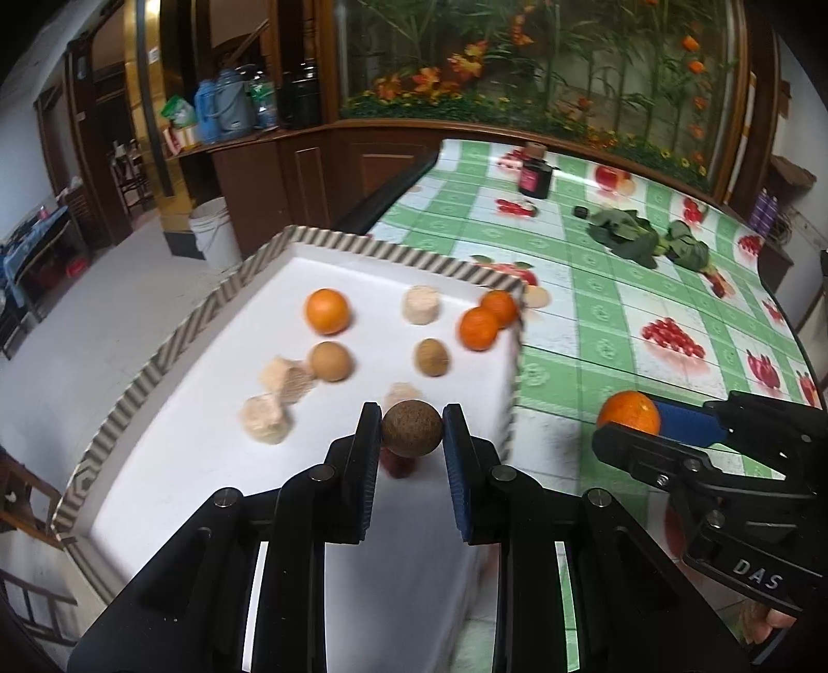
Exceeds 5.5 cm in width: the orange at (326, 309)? no
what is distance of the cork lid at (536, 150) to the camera 42.1 cm
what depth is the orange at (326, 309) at 22.0 cm
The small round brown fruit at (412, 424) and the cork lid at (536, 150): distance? 49.5 cm
